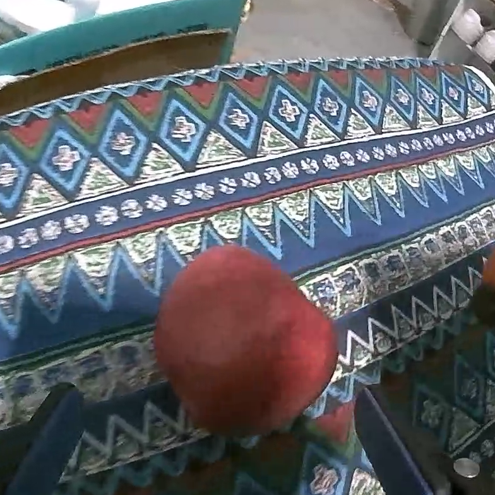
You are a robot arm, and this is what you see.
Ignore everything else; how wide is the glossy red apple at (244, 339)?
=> 6.7 cm
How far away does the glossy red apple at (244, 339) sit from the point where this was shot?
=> 12.2 cm
